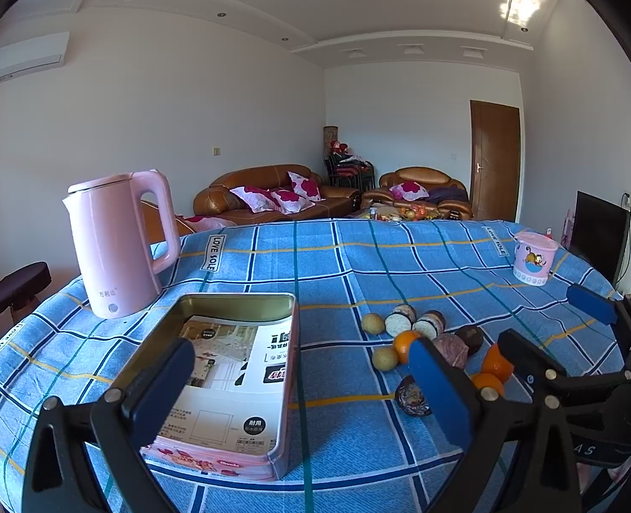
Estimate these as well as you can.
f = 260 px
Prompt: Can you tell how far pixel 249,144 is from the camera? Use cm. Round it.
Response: 296

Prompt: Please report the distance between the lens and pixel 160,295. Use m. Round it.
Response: 0.38

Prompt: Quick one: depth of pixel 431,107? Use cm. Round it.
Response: 347

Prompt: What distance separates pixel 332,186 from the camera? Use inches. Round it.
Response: 161

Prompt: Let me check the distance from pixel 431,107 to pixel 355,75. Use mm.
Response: 1460

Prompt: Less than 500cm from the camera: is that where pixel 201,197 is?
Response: Yes.

